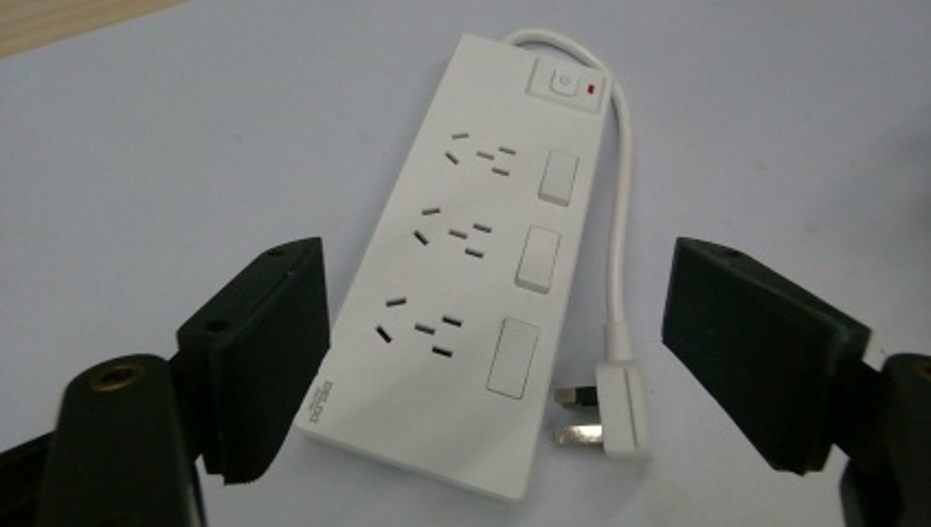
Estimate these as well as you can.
width of the white power strip?
Options: 8.4 centimetres | 4.9 centimetres
8.4 centimetres
Which sits further from the lens, the white power strip or the plug?
Options: the white power strip | the plug
the white power strip
I'm wondering how far the white power strip located at (466, 264) is from the plug located at (609, 413).
Options: 27.3 centimetres | 14.6 centimetres | 51.3 centimetres | 7.8 centimetres
7.8 centimetres
